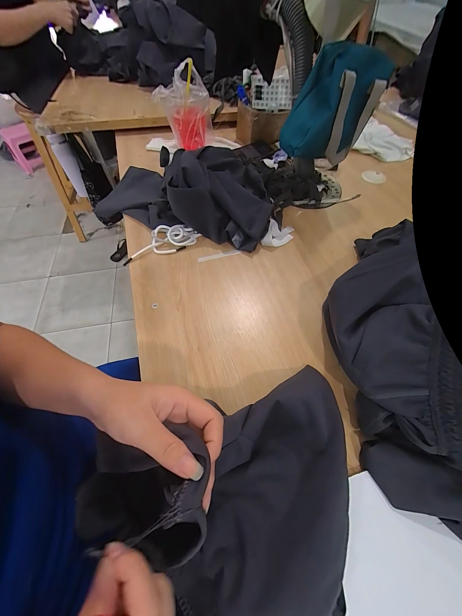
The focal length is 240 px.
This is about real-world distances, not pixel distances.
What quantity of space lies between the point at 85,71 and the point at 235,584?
1.676m

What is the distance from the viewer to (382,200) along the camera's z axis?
24.48 inches

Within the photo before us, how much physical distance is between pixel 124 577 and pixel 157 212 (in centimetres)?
55.5

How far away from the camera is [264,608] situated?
0.655ft

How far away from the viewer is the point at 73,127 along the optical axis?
0.777 metres

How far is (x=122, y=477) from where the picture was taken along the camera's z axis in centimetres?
27.6

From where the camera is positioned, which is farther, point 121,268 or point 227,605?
point 121,268

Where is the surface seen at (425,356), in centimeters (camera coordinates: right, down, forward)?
(23.9, 5.9, 29.0)

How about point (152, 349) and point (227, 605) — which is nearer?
point (227, 605)

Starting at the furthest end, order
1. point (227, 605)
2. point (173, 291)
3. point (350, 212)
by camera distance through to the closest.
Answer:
point (350, 212)
point (173, 291)
point (227, 605)

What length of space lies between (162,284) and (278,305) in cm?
23.5

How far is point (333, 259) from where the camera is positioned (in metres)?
0.510

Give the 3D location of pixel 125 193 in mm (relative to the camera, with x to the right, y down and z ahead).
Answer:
(-284, -308, 633)

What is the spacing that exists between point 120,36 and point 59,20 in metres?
0.200

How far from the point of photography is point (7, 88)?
3.276 ft

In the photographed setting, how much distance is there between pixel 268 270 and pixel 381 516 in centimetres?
40.2

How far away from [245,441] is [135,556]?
0.134 meters

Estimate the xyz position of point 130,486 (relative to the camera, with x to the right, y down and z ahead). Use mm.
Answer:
(-116, 206, 273)

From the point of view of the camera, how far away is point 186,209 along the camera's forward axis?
51.1 cm

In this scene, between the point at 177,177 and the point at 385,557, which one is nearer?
the point at 385,557

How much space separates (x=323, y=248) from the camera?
529mm

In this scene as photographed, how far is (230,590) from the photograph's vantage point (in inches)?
8.24

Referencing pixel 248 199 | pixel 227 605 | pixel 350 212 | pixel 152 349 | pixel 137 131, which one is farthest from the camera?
pixel 137 131
